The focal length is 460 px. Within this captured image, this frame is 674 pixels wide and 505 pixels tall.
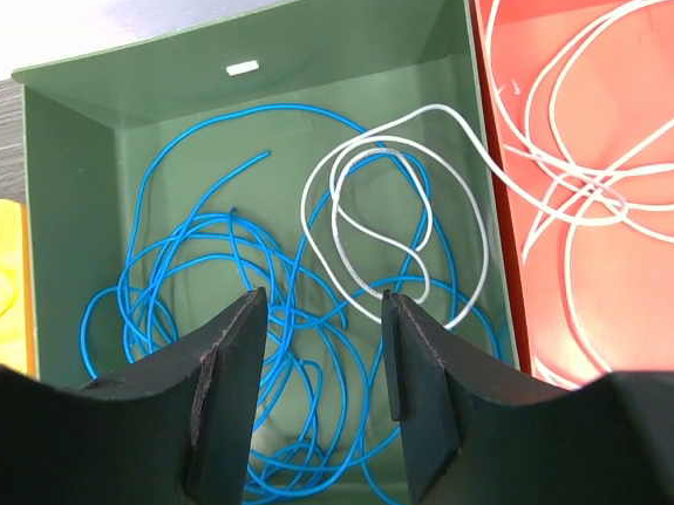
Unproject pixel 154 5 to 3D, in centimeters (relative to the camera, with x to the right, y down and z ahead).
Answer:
(-8.9, -12.0, 21.9)

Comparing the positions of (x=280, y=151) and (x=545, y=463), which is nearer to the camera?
(x=545, y=463)

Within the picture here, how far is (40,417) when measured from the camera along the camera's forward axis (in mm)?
41

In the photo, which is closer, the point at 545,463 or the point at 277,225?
the point at 545,463

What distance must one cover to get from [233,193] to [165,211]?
38 mm

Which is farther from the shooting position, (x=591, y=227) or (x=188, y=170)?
(x=188, y=170)

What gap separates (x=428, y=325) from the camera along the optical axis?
0.112m

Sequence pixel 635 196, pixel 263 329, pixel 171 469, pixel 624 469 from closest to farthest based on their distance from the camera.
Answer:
pixel 624 469 → pixel 171 469 → pixel 263 329 → pixel 635 196

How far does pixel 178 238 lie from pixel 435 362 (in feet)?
0.556

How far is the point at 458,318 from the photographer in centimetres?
19.4

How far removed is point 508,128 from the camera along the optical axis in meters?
0.199

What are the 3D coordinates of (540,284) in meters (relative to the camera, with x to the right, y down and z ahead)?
(0.086, 0.013, 0.193)

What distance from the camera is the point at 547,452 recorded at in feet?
0.154

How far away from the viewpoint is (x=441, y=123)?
20.7cm

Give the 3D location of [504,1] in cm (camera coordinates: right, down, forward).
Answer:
(6.9, -10.4, 18.8)

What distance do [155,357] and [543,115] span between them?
18.4 cm

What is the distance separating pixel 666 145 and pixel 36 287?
26.3 cm

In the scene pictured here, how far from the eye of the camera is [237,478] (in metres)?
0.107

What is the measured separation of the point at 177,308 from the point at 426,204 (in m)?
0.130

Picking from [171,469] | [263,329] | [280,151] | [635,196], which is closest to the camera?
[171,469]

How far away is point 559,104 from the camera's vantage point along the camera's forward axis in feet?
0.648

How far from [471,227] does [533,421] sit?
0.162 metres

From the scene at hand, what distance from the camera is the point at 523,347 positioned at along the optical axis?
0.147m
